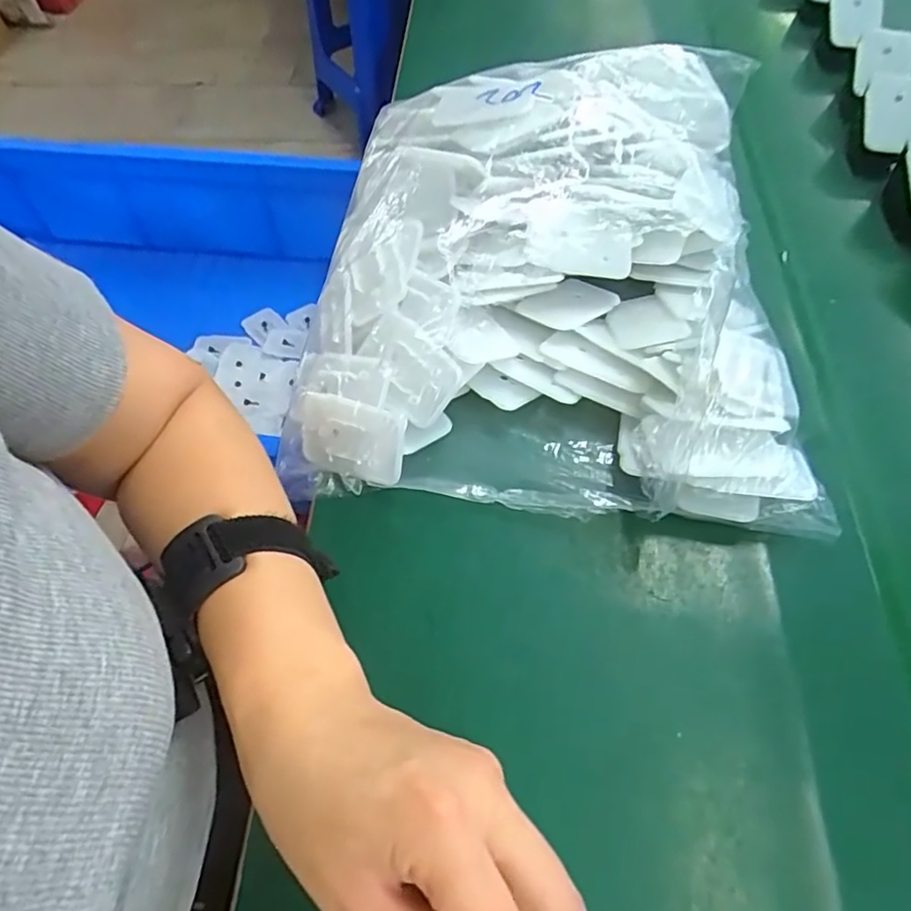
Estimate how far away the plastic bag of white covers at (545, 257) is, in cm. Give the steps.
Opposite edges: (277, 471), (812, 471)
Real size ~ 32.8 cm
Size in the image = 812 - 277 = 535 px
Focal length ~ 610 px
Depth = focal length * real size / size in the image = 610 * 32.8 / 535 = 37.4 cm
